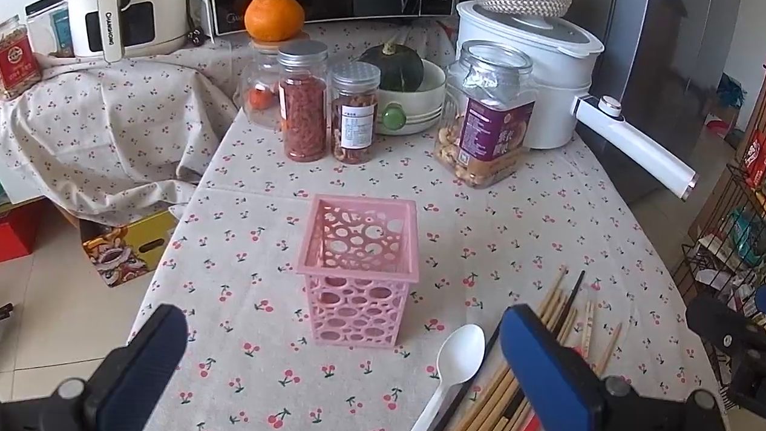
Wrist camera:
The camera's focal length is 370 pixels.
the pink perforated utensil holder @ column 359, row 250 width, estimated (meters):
0.075
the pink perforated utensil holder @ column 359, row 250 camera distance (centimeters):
30.8
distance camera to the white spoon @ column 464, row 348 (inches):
10.9
